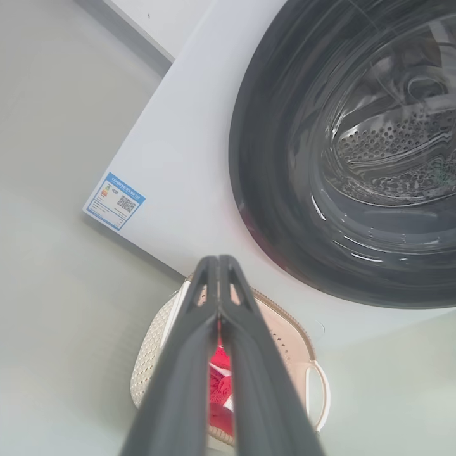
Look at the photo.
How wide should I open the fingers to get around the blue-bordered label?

6.6 centimetres

